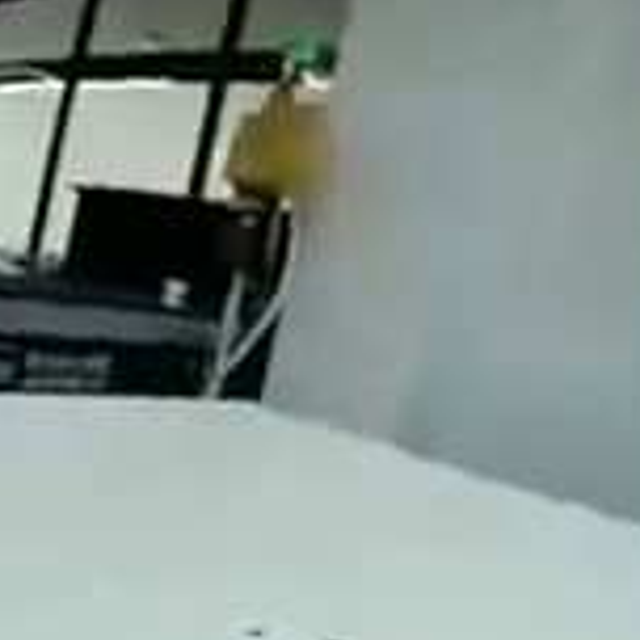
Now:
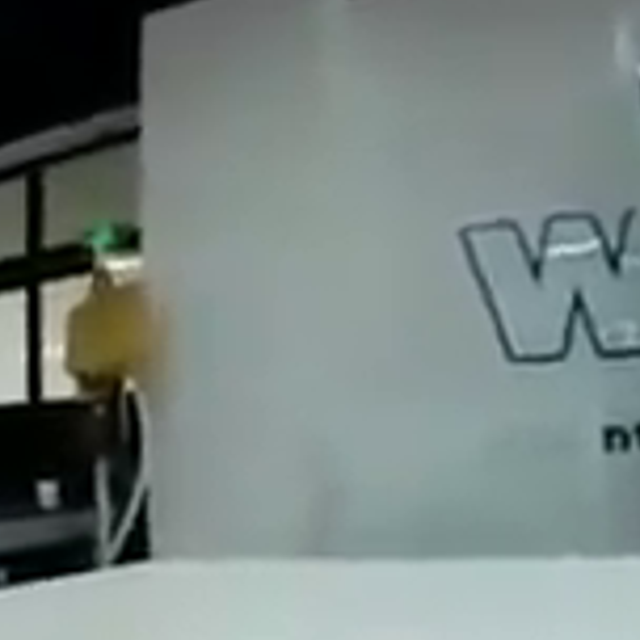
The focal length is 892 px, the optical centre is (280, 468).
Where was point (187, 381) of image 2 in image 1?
[347, 216]
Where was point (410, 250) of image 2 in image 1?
[616, 146]
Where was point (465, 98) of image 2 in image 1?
out of view
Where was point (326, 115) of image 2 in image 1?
out of view
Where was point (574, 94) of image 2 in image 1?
out of view
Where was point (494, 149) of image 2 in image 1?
out of view
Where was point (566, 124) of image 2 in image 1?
out of view
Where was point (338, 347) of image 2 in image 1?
[517, 223]
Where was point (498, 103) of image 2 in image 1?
out of view
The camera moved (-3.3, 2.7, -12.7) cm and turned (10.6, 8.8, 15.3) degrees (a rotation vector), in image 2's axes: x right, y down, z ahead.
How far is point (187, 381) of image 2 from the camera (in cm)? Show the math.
Same point in image 1: (347, 216)
Lens distortion: too large to triangulate
Depth ~ 293.0 cm
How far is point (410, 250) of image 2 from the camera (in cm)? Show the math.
Same point in image 1: (616, 146)
Lens distortion: too large to triangulate
Depth ~ 270.9 cm
